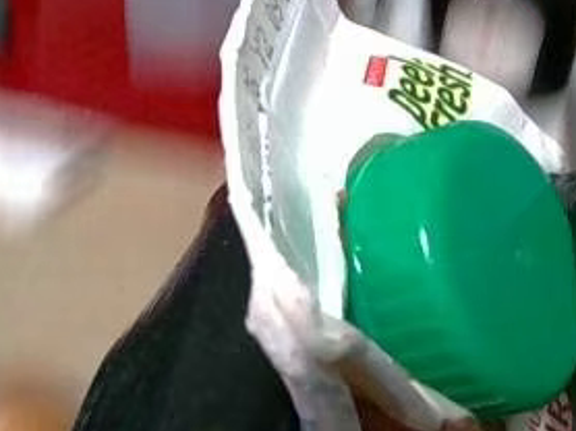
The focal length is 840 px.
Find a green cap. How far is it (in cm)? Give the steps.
Pixel: (452, 218)
Edges: (444, 127), (474, 414)
Size in pixels = √((474 - 444)² + (414 - 127)²) = 289 px
Real size ≈ 2.5 cm
Depth = focal length · real size / size in pixels = 840 · 2.5 / 289 = 7.3 cm
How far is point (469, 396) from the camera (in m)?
0.07
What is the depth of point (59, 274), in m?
0.31
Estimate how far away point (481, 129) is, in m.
0.08
